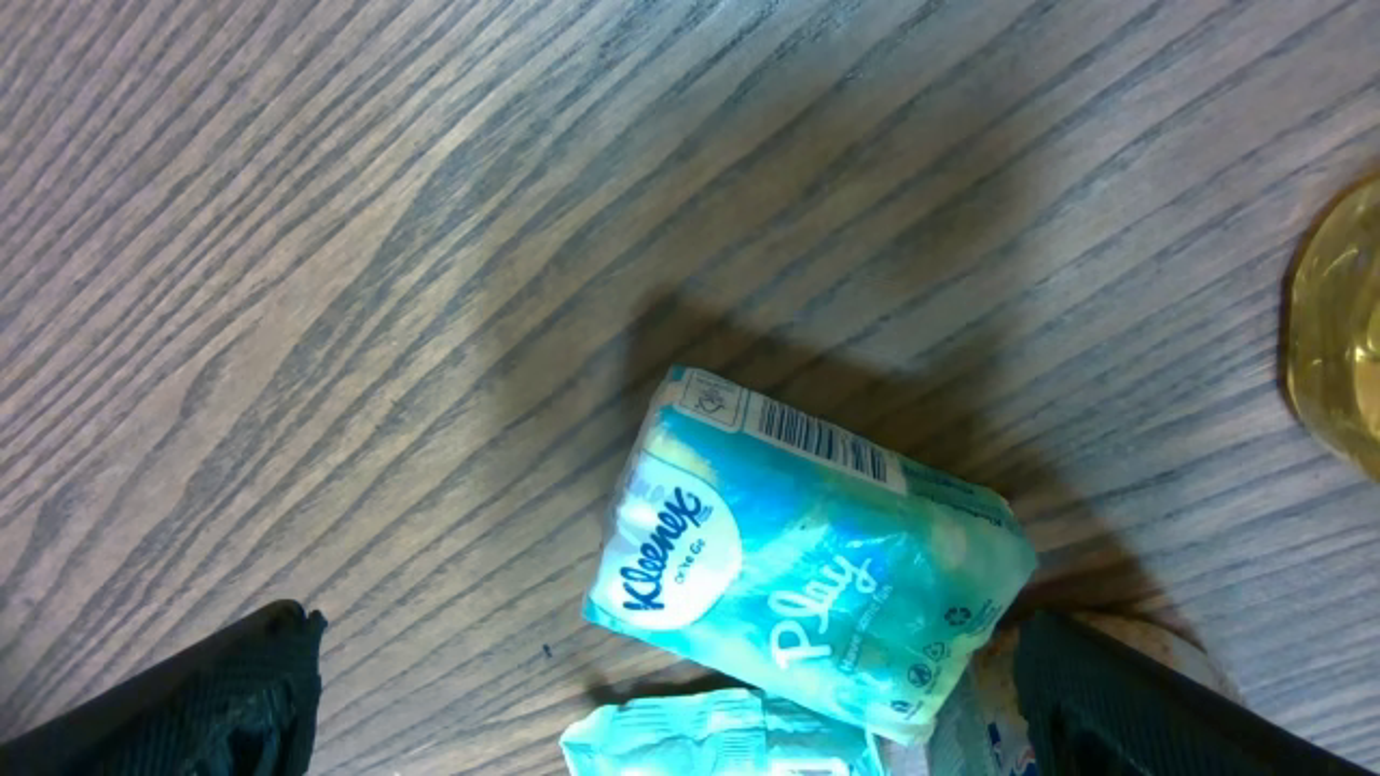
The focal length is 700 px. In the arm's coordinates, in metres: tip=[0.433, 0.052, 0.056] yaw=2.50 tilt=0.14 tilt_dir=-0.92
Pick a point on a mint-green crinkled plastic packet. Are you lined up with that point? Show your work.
Mint-green crinkled plastic packet: at (811, 563)
Going straight down, the gripper lands at: (709, 506)
Gap right in the image ≈ 0.019 m
Gap up in the image ≈ -0.010 m
Image right, in the arm's axes = (cos(yaw), sin(yaw)) = (cos(2.50), sin(2.50)) = (-0.801, 0.598)
Image up, in the arm's axes = (-sin(yaw), cos(yaw)) = (-0.598, -0.801)
Move = gap right × image right + gap up × image up = 0.019 × (-0.801, 0.598) + (-0.010) × (-0.598, -0.801) = (-0.009, 0.019) m
New position = tip + move = (0.433, 0.052) + (-0.009, 0.019) = (0.424, 0.071) m
Length of the move = √((-0.009)² + 0.019²) = 0.021 m
Lined up (within 0.02 m)? 0.021 ≥ 0.02, so no
